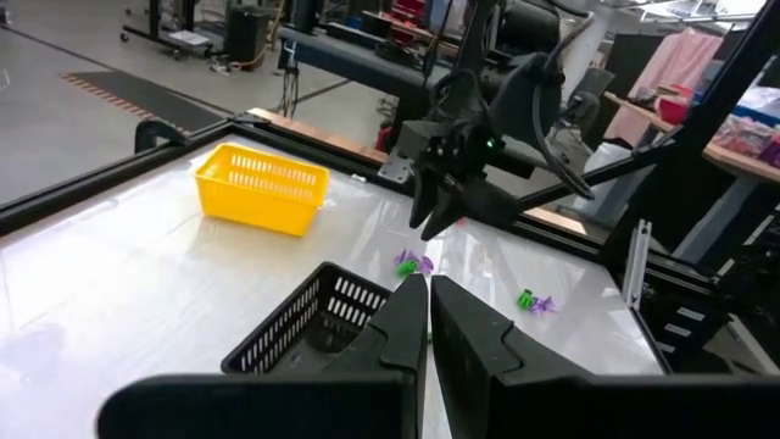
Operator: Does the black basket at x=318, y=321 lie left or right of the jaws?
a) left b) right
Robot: a) left
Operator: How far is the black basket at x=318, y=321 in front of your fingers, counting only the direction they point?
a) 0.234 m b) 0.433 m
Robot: a) 0.234 m
